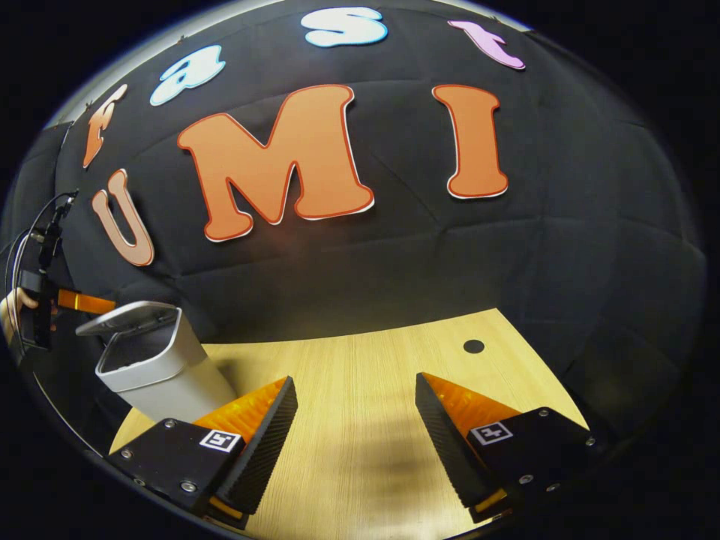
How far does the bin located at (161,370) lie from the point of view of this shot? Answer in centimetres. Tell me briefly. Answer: 25.6cm.
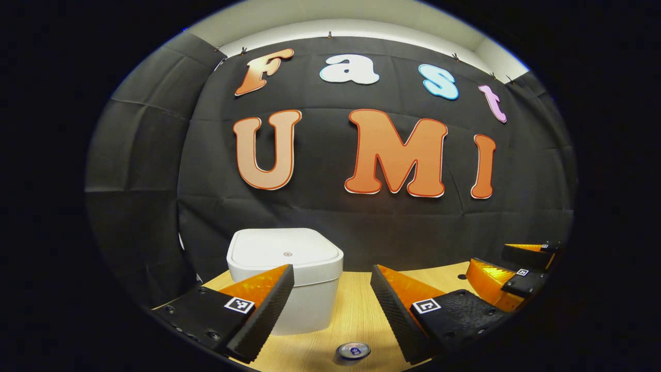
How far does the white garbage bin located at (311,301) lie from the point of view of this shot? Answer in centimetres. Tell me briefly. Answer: 26.1cm.
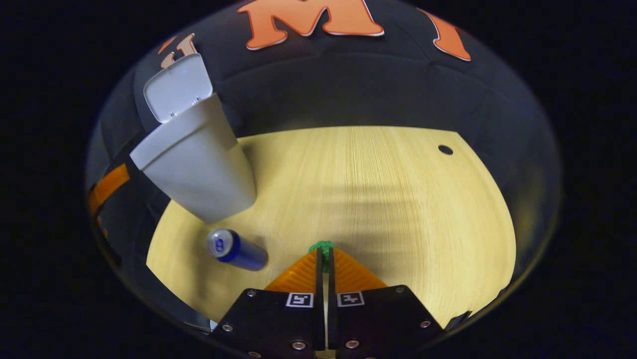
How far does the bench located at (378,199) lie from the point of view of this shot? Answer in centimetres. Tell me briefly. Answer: 37.9cm.
